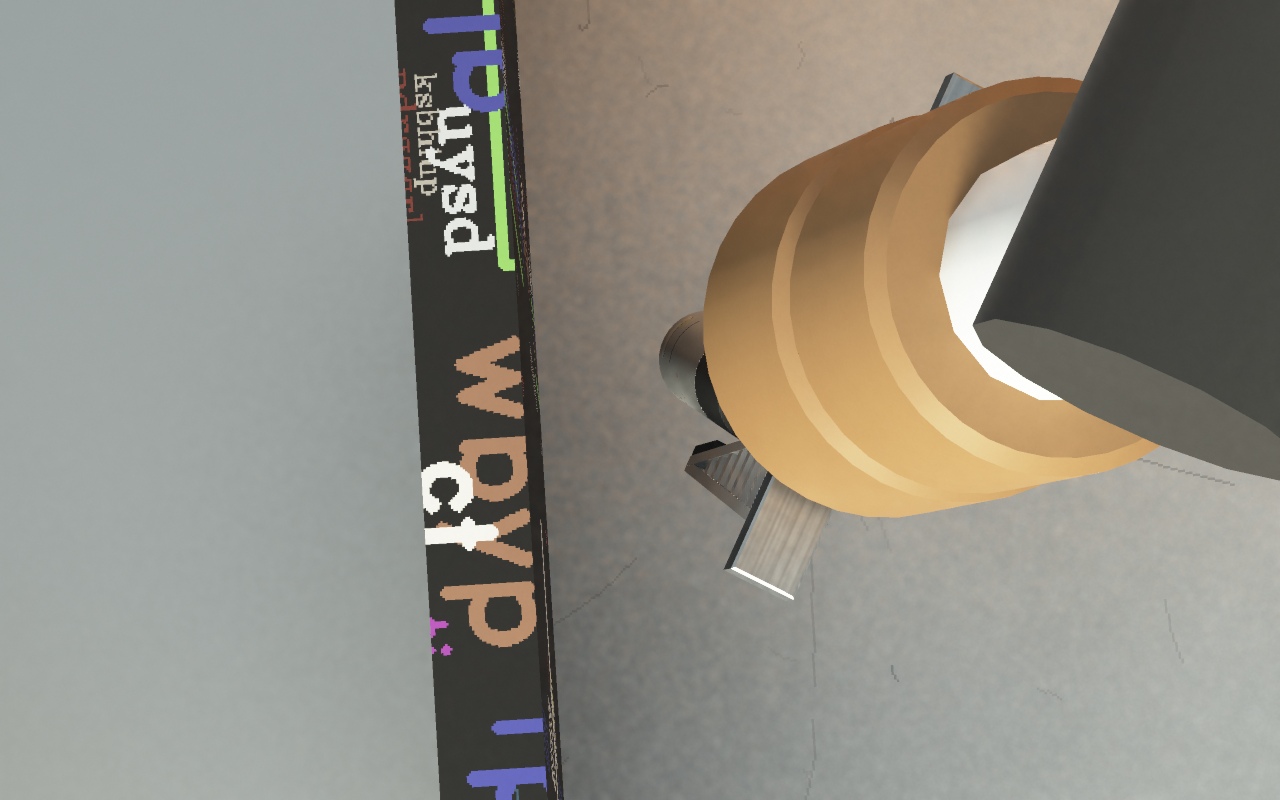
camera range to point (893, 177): 798mm
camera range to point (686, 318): 1017mm
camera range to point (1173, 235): 707mm
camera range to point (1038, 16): 1178mm
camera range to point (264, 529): 2051mm
